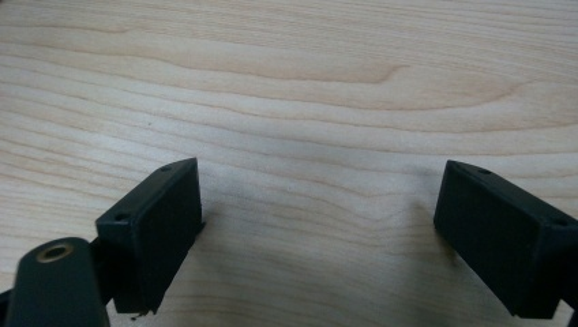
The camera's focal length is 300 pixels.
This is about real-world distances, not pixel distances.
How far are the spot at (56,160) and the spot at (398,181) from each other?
Around 0.129 metres

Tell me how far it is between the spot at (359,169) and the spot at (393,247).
Around 0.029 metres

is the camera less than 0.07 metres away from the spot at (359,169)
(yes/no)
No

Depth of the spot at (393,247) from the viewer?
Around 0.096 metres

